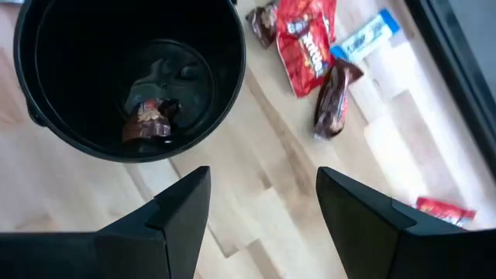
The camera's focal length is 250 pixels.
fingertips to the black cup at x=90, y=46 under 100 millimeters? Reply YES or NO.
Answer: NO.
Find the offset of the brown candy bar at x=345, y=73 from the fingertip point, expressed in the gripper frame. Use a full sentence.
Answer: Using the gripper's own axes, the move from the fingertips to the brown candy bar at x=345, y=73 is 101 millimeters right, 24 millimeters up and 200 millimeters forward.
